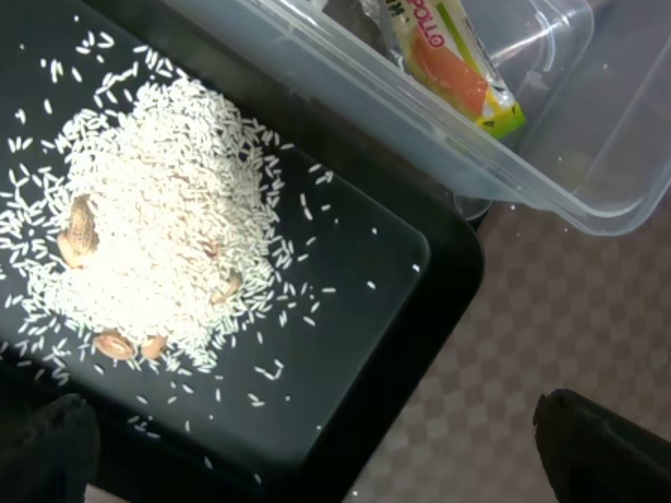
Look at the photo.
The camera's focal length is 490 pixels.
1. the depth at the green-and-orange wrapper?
9.5 inches.
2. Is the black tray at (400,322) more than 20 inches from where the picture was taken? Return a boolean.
False
